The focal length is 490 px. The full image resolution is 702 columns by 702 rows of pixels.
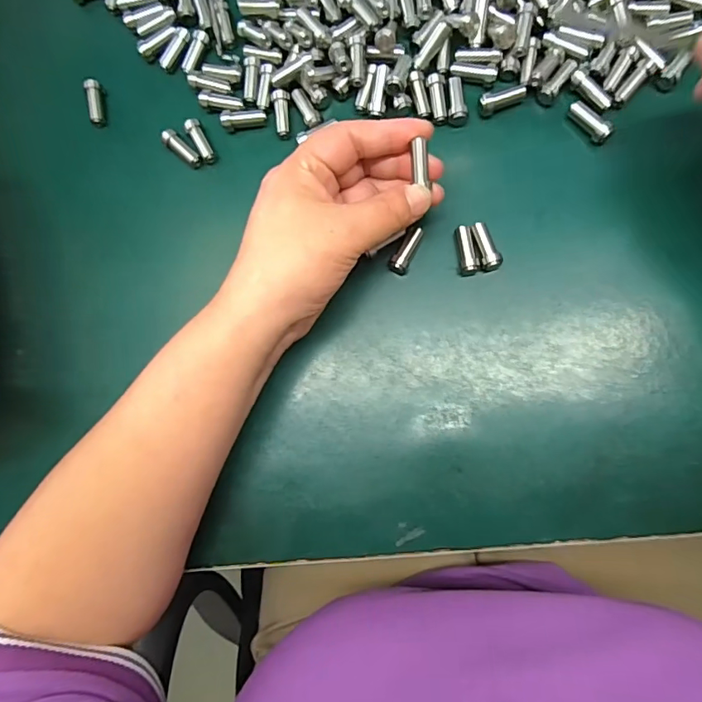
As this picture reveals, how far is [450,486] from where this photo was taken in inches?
10.25

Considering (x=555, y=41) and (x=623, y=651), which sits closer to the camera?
(x=623, y=651)

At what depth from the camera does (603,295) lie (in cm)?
26.8

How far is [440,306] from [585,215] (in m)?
0.096

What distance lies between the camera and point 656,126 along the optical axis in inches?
10.69

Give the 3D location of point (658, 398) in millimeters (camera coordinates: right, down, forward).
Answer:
(160, 25, 256)

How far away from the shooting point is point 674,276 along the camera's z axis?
26.6 centimetres

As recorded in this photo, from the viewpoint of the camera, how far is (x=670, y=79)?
0.271m

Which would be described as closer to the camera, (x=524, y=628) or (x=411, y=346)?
(x=524, y=628)

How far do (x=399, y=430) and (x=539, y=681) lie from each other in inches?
4.92

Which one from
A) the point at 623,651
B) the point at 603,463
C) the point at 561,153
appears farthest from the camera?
the point at 561,153

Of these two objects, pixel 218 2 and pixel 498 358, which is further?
pixel 218 2

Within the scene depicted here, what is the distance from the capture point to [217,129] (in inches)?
11.93

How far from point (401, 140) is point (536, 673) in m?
0.247

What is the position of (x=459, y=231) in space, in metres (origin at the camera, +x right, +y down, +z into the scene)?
(0.061, -0.067, 0.273)

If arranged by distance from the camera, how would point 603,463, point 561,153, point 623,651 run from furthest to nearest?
point 561,153 > point 603,463 > point 623,651

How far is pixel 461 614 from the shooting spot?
243mm

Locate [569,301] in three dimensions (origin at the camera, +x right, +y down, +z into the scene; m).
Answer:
(0.120, -0.027, 0.270)

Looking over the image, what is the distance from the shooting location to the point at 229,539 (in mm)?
273

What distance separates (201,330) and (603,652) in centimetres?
22.4

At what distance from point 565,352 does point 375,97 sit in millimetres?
181

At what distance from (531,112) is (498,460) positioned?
0.199m

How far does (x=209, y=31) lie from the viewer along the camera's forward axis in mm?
304
